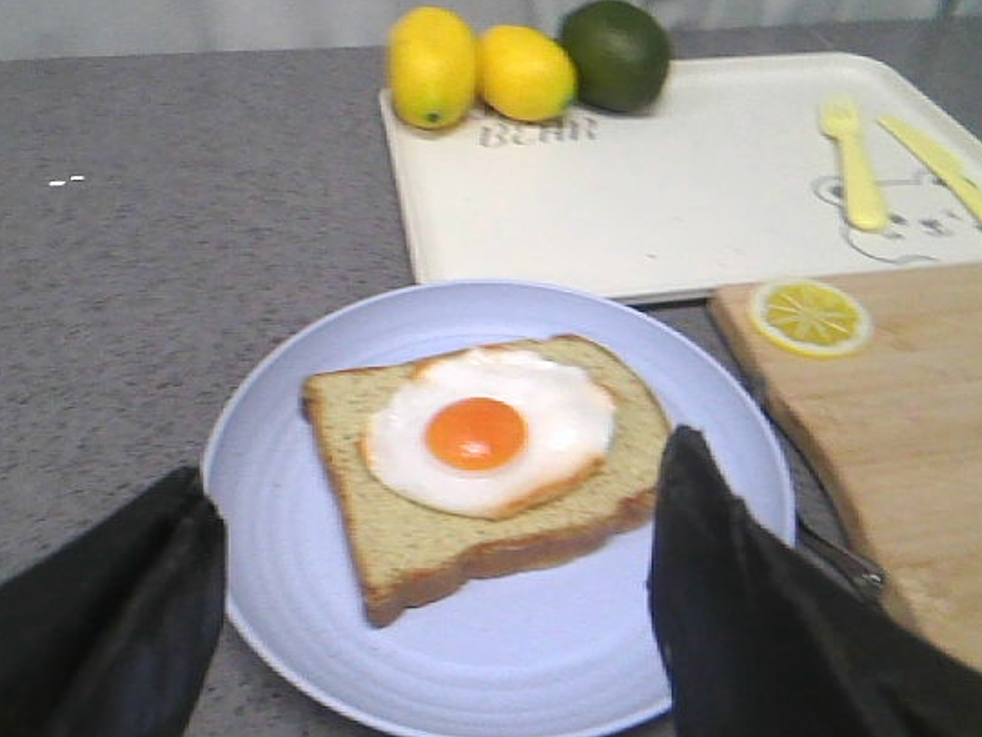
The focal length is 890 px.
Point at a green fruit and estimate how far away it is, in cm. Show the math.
Position in the image: (619, 48)
Edge pixels: (601, 1), (637, 109)
Size in the image = sqrt((637 - 601)**2 + (109 - 1)**2) = 114 px
Real size ~ 7.5 cm
Distance from the camera = focal length * real size / size in the image = 890 * 7.5 / 114 = 58.6 cm
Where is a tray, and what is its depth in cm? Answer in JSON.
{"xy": [696, 196], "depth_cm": 54.4}
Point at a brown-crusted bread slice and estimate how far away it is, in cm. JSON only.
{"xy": [412, 552], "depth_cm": 32.2}
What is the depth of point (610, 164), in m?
0.572
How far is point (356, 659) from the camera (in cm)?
30.9
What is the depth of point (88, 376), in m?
0.422
